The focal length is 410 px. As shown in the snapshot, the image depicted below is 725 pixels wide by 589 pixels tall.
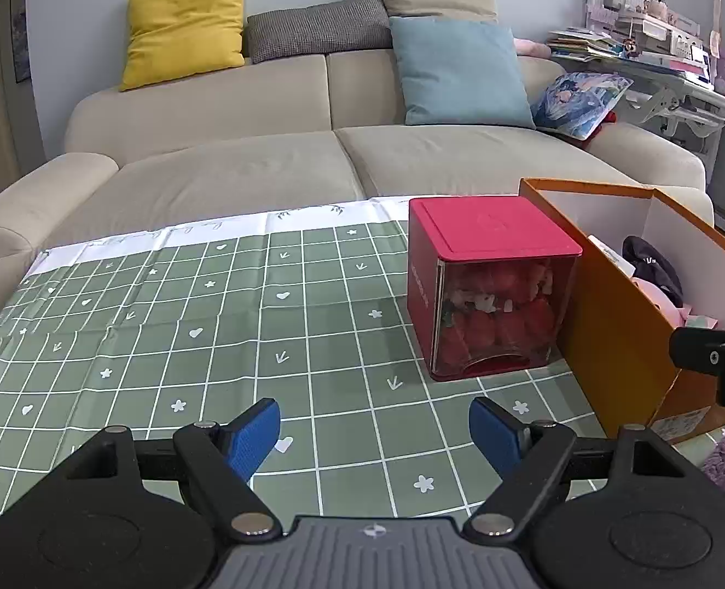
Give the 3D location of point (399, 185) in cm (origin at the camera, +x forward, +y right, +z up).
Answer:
(74.7, 6.9, 20.6)

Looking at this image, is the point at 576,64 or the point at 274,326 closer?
the point at 274,326

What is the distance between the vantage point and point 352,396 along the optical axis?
319 mm

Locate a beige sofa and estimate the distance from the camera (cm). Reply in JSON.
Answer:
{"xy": [262, 161], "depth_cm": 85.9}

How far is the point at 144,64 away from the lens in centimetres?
104.9

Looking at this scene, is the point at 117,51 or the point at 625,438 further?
the point at 117,51

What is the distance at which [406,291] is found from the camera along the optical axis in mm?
441

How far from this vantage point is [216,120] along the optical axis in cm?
115.5

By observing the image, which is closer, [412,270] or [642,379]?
[642,379]

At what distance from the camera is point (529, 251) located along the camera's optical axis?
0.28m

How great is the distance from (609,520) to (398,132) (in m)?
1.07

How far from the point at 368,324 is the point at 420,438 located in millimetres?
142

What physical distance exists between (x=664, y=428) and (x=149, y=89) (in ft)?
4.86

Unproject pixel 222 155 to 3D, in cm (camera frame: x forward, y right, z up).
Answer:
(93.9, -35.1, 35.0)

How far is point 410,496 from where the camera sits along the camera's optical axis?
242 millimetres

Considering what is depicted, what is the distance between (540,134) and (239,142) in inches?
34.74

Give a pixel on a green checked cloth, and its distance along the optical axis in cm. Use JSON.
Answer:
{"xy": [207, 325], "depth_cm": 40.0}

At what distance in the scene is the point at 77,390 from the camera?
1.052ft

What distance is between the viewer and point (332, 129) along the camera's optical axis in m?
1.16
